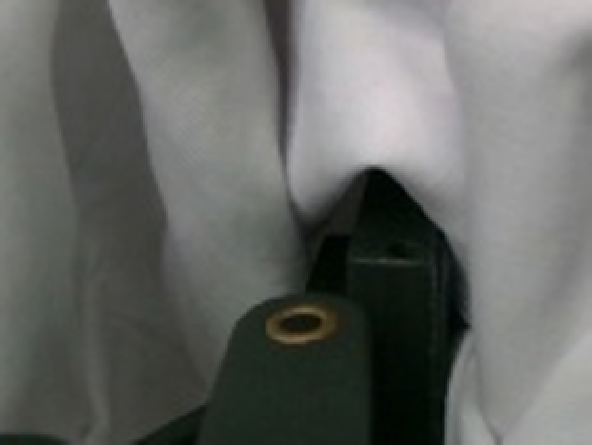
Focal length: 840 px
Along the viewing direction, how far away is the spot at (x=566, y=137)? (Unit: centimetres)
roughly 6.4 cm
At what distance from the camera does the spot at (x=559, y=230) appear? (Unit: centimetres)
roughly 6.6 cm
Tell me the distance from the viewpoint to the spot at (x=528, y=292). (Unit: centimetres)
roughly 6.9 cm
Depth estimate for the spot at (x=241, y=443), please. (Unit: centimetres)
roughly 6.4 cm
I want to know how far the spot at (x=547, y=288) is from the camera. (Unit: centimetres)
roughly 6.8 cm
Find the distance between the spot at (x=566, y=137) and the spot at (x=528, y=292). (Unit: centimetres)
roughly 1.4 cm
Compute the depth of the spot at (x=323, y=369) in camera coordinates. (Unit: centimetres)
roughly 7.1 cm
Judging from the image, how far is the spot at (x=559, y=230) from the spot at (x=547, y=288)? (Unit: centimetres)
roughly 0.5 cm
